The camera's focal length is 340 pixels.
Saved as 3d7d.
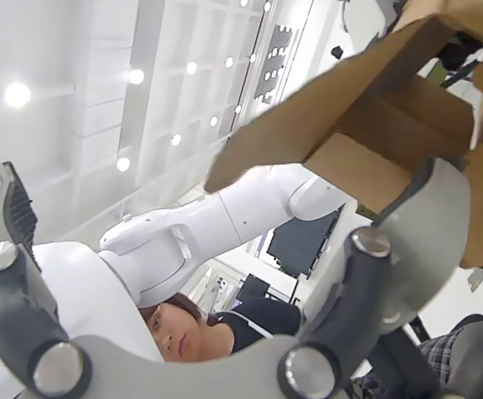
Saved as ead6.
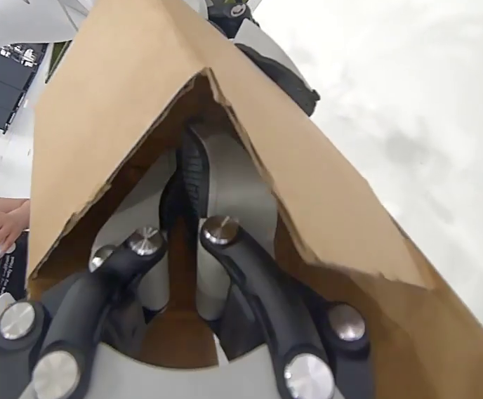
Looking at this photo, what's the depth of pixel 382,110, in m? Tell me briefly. Roughly 0.32 meters from the viewpoint.
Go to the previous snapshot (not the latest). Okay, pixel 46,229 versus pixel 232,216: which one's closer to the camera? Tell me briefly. Pixel 232,216 sits closer.
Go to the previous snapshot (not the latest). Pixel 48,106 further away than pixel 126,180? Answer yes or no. no
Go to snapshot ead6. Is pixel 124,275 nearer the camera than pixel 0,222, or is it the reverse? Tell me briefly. Pixel 124,275 sits closer.
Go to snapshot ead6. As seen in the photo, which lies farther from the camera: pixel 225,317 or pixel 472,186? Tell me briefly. Pixel 472,186 is farther.
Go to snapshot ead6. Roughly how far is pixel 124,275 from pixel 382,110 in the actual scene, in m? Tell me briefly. It comes to 0.31 meters.
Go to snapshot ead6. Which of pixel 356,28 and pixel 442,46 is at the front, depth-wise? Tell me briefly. Pixel 442,46, it seems.
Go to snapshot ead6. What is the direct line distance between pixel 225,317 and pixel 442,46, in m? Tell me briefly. 0.32 meters
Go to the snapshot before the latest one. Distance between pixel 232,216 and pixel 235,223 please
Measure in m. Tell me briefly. It's about 0.01 meters.
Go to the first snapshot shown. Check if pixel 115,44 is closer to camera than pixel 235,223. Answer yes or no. no
